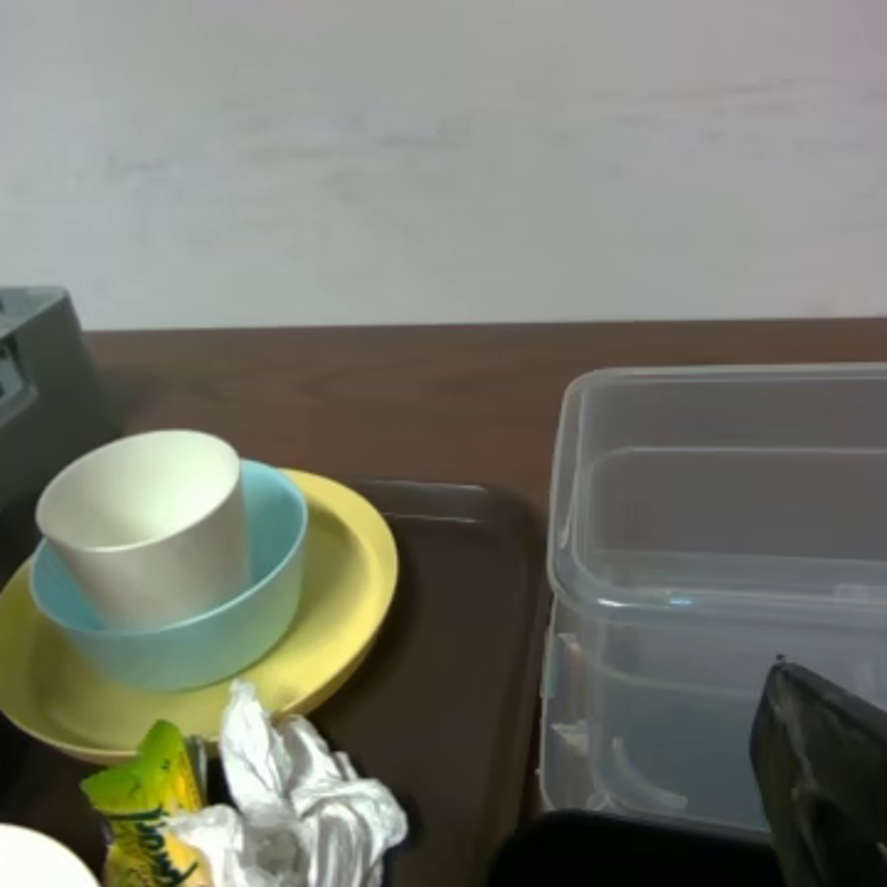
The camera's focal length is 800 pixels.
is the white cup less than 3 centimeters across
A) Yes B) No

B

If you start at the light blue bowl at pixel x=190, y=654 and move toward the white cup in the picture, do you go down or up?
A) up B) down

A

